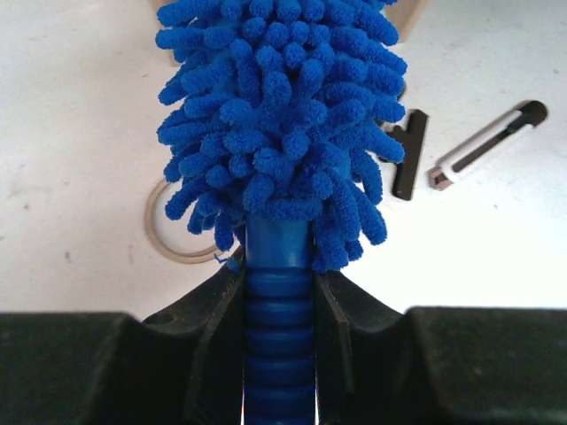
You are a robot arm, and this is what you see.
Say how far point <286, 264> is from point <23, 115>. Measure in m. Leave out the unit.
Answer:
0.363
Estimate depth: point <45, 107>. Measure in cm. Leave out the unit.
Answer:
34.6
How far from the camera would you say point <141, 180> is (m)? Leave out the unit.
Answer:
0.337
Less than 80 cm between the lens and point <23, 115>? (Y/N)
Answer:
Y
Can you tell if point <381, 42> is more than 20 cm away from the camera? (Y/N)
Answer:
N
